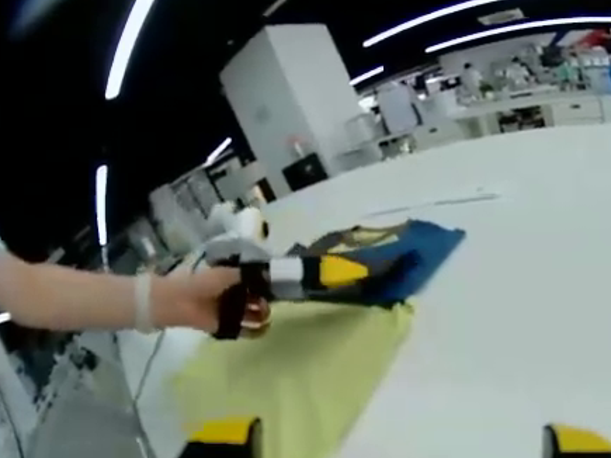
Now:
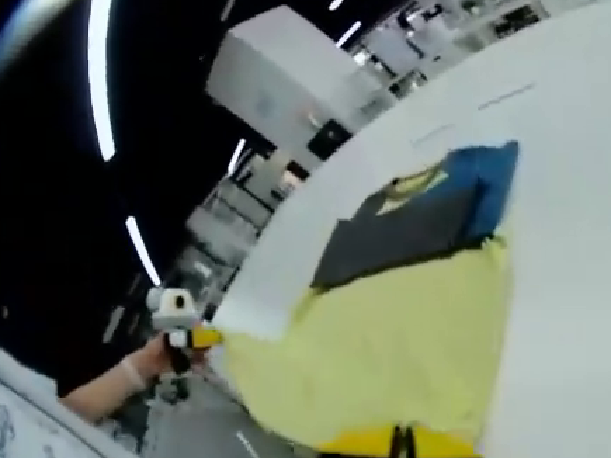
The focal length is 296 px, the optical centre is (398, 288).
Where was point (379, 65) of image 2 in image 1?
[379, 118]
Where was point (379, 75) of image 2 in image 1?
[375, 127]
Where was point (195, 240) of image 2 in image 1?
[152, 216]
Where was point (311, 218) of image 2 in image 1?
hidden
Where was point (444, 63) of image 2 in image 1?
[439, 138]
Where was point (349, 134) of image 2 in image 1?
[325, 174]
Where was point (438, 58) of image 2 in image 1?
[435, 130]
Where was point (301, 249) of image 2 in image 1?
hidden
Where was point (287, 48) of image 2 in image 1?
[305, 68]
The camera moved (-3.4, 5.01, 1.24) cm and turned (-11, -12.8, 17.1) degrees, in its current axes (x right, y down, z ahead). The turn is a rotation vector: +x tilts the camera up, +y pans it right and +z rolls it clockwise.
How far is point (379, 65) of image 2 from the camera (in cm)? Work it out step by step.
In image 1: (379, 118)
Lens distortion: too large to triangulate
Depth by eye ≈ 220.0 cm
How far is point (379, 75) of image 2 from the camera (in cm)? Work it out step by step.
In image 1: (375, 127)
Lens distortion: too large to triangulate
Depth by eye ≈ 222.7 cm
